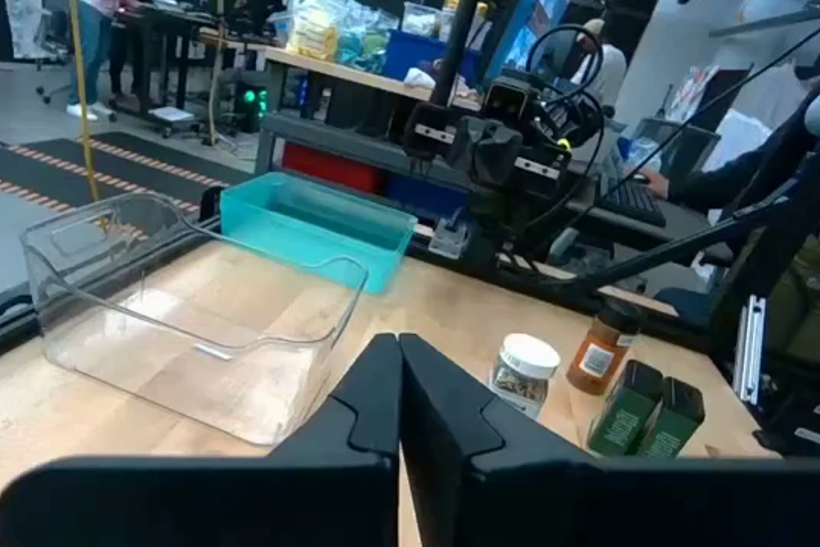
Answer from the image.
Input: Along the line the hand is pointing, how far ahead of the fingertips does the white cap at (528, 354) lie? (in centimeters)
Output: 25.6 centimeters.
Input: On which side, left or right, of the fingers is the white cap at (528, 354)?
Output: Right.
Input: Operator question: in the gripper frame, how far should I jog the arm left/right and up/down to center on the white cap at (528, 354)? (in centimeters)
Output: 13.5 centimeters right, 13.8 centimeters down.
